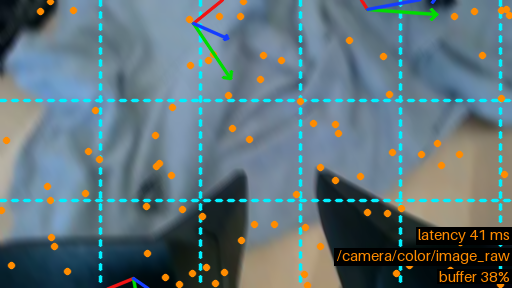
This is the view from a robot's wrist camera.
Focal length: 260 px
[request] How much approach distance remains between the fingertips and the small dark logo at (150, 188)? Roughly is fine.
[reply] About 10 centimeters, forward only.
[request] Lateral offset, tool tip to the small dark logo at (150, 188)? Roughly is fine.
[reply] About 10 centimeters left, I think.
